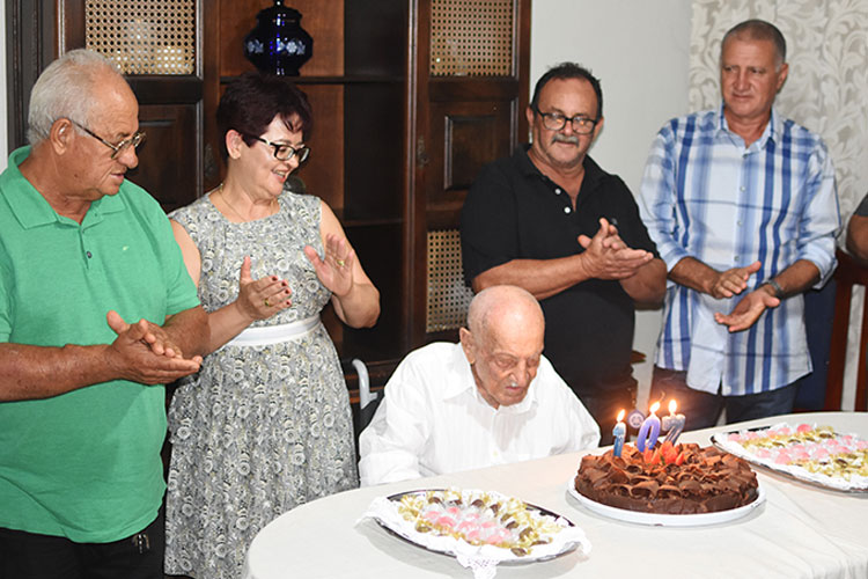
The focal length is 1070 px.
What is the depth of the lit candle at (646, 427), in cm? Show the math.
Opposite edges: (659, 402), (642, 452)
True size ~ 10.8 cm
Apparent size = sqrt((659 - 642)**2 + (452 - 402)**2) = 53 px
Depth = focal length * true size / apparent size = 1070 * 10.8 / 53 = 218.0 cm
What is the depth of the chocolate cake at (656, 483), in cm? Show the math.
Opposite edges: (574, 479), (757, 479)
True size ~ 35.3 cm
Apparent size = 757 - 574 = 183 px
Depth = focal length * true size / apparent size = 1070 * 35.3 / 183 = 206.4 cm
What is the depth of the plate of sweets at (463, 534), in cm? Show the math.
Opposite edges: (365, 516), (589, 550)
True size ~ 39.5 cm
Apparent size = sqrt((589 - 365)**2 + (550 - 516)**2) = 227 px
Depth = focal length * true size / apparent size = 1070 * 39.5 / 227 = 186.2 cm
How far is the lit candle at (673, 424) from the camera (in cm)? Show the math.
Opposite edges: (677, 403), (664, 439)
True size ~ 8.2 cm
Apparent size = sqrt((677 - 664)**2 + (439 - 403)**2) = 38 px
Depth = focal length * true size / apparent size = 1070 * 8.2 / 38 = 230.9 cm
